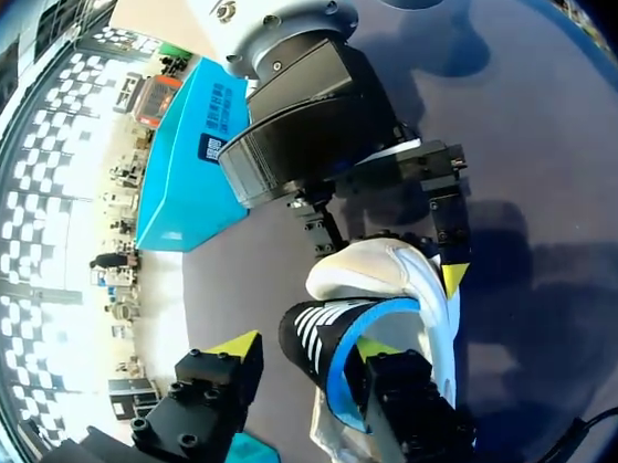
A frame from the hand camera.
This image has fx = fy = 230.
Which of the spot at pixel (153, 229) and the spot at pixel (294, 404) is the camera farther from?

the spot at pixel (153, 229)

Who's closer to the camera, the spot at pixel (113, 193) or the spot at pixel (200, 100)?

the spot at pixel (200, 100)

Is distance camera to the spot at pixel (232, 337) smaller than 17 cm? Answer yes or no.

no

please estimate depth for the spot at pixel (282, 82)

about 10.6 cm

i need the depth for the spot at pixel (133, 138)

about 579.4 cm

